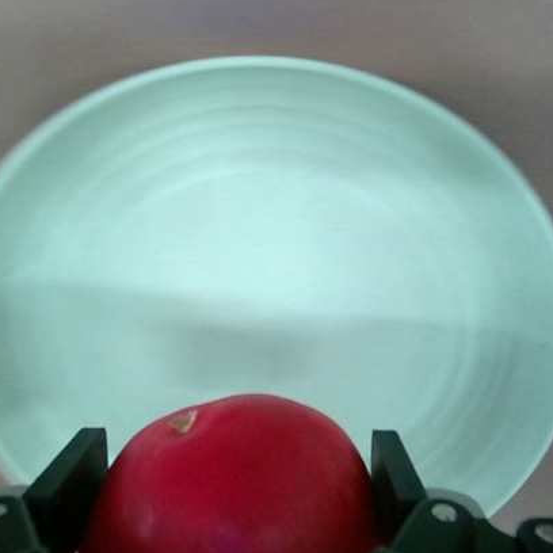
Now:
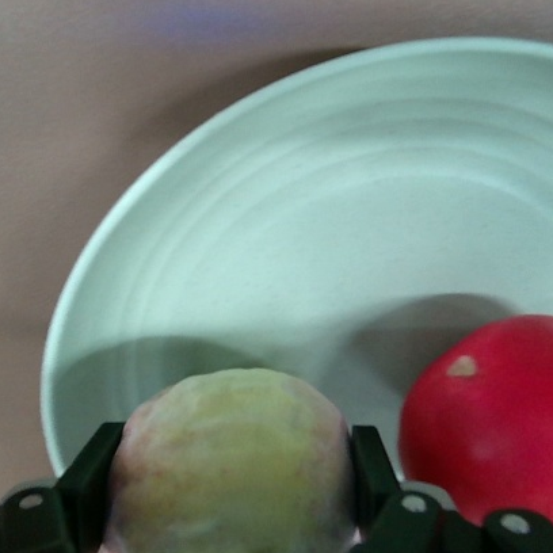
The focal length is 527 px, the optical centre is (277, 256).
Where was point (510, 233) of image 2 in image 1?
[360, 234]
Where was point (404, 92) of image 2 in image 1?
[253, 100]
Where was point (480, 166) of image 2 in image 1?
[328, 170]
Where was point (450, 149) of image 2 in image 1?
[300, 153]
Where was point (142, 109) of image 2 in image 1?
[44, 97]
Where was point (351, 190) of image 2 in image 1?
[215, 181]
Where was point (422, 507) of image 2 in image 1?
on the gripper
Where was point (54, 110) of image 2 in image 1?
out of view
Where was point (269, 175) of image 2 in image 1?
[143, 161]
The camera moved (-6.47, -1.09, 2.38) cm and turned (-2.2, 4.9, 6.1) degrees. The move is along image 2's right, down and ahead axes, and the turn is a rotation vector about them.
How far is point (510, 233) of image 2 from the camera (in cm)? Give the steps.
Same point in image 1: (360, 234)
Lens distortion: small
Without the rotation = (360, 234) rotated by (2.2, -4.9, -6.1) degrees = (311, 208)
Parallax in x = 311 - 510 = -199 px
Pixels from centre = 311 - 277 = 34 px
Depth = (focal length * move right - pixels from centre * move ahead) / parallax = (527 * (-6.47) - 34 * 2.38) / (-199) = (-3409.69 - 80.92) / (-199) = -3490.61 / (-199) = 17.5 cm
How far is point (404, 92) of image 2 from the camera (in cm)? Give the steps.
Same point in image 1: (253, 100)
Lens distortion: small
Without the rotation = (253, 100) rotated by (2.2, -4.9, -6.1) degrees = (189, 82)
Parallax in x = 189 - 404 = -215 px
Pixels from centre = 189 - 277 = -88 px
Depth = (focal length * move right - pixels from centre * move ahead) / parallax = (527 * (-6.47) - (-88) * 2.38) / (-215) = (-3409.69 - (-209.44)) / (-215) = -3200.25 / (-215) = 14.9 cm
